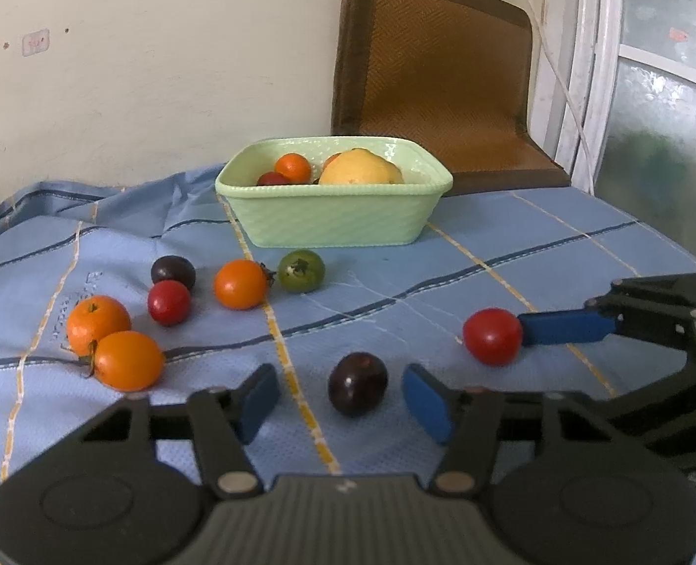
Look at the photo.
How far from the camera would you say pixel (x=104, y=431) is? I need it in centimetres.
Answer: Around 7.1 cm.
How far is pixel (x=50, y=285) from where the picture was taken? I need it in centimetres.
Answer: Approximately 21.4 cm.
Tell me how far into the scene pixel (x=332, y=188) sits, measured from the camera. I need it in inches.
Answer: About 8.9 in from the camera.
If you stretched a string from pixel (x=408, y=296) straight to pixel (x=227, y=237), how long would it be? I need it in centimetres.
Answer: They're about 15.1 cm apart.
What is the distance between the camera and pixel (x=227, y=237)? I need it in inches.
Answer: 11.0 in or so.
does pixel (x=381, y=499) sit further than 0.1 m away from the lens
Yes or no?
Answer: no
